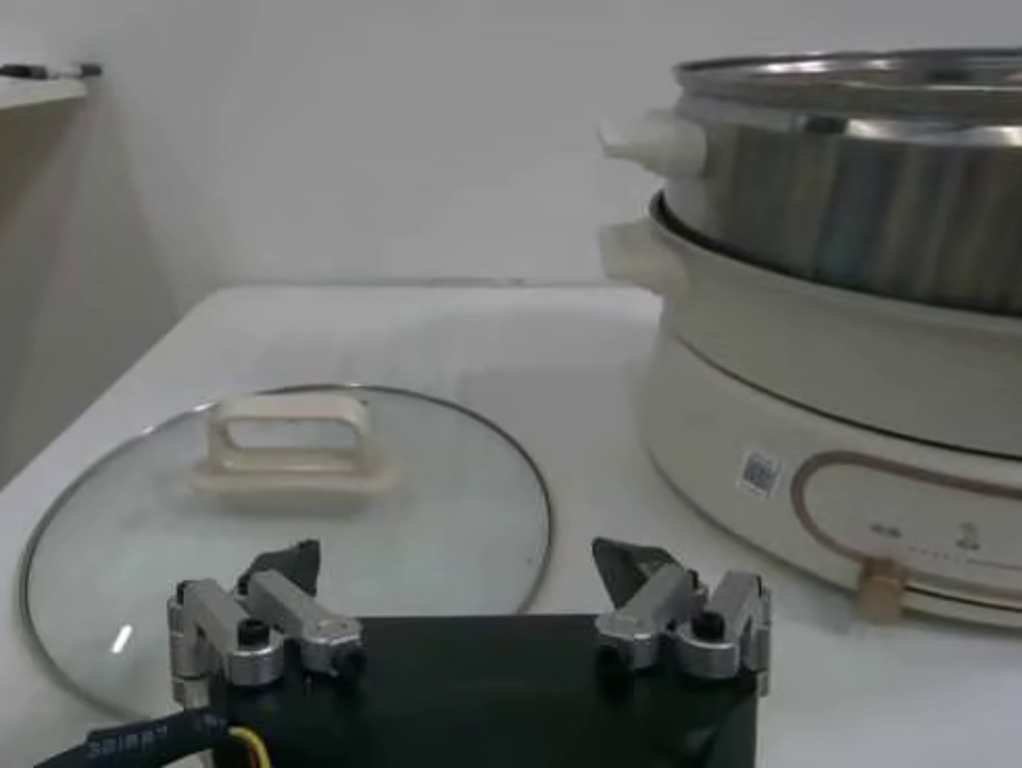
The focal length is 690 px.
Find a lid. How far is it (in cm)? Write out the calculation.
Pixel: (372, 470)
Edges: (19, 606), (531, 460)
Size in the image = sqrt((531 - 19)**2 + (606 - 460)**2) = 532 px
Actual size ~ 28.6 cm
Distance from the camera = focal length * actual size / size in the image = 690 * 28.6 / 532 = 37.1 cm
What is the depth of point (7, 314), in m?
0.771
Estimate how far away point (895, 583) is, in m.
0.283
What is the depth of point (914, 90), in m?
0.226
